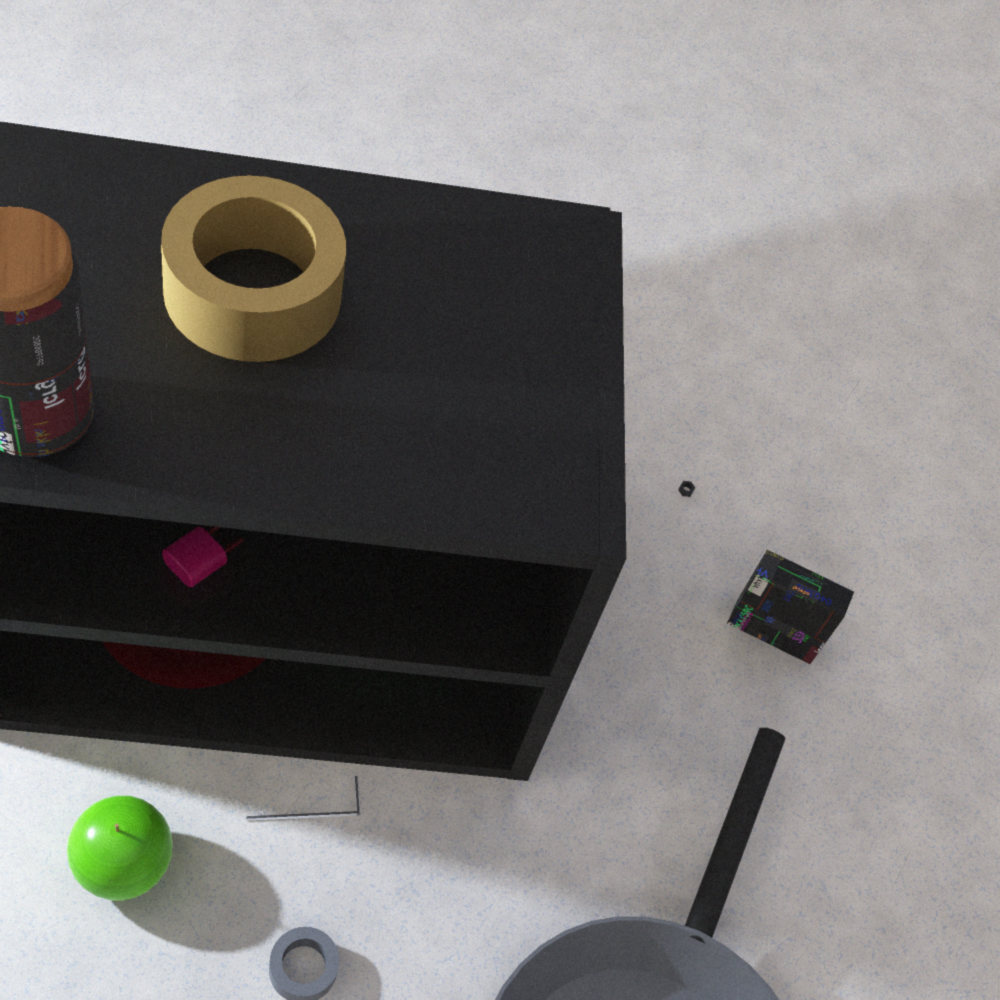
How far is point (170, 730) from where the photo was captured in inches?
45.11

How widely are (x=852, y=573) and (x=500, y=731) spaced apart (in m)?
0.372

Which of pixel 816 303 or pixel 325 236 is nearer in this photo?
pixel 325 236

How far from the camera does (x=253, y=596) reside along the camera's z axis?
103.5 centimetres

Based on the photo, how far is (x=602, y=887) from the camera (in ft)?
3.771

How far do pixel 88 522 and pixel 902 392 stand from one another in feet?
2.676

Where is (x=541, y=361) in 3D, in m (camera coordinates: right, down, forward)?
(0.027, -0.090, 0.978)

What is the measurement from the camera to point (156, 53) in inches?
61.81

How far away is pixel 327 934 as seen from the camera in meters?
1.097

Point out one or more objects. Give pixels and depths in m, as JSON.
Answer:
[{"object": "box", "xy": [790, 607], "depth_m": 1.239}]

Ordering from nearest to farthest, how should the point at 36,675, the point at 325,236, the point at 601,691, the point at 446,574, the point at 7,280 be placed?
the point at 7,280
the point at 325,236
the point at 446,574
the point at 36,675
the point at 601,691

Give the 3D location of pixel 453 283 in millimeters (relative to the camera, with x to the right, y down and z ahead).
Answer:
(-31, -145, 1003)

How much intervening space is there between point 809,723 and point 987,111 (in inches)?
33.54

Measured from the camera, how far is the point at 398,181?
1.046 m

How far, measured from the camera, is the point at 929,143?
5.534 feet

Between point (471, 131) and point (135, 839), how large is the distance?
33.57 inches

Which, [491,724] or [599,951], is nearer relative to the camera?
[599,951]

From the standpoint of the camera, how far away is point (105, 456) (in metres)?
0.886
